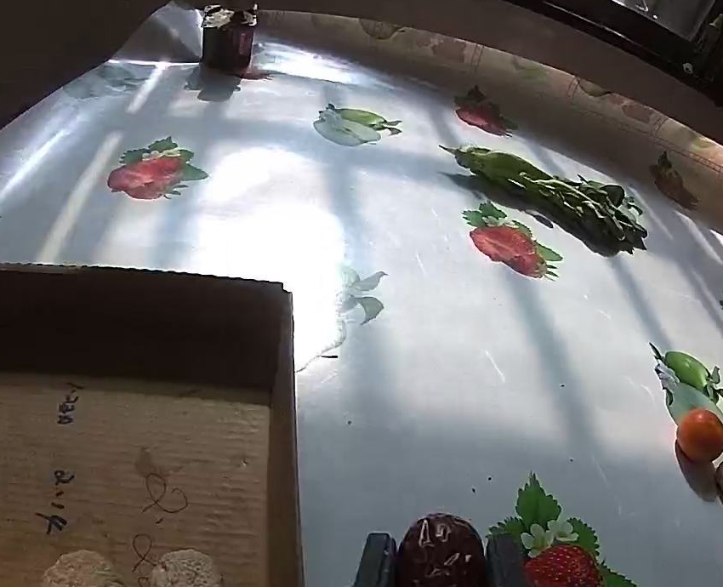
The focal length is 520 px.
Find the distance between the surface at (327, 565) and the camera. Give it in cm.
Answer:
17.7
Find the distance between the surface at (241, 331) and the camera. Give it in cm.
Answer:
23.8
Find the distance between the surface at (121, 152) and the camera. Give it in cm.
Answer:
36.8
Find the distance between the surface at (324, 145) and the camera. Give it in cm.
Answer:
42.3
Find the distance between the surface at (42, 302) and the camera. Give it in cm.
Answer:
21.9
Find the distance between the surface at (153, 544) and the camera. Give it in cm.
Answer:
16.7
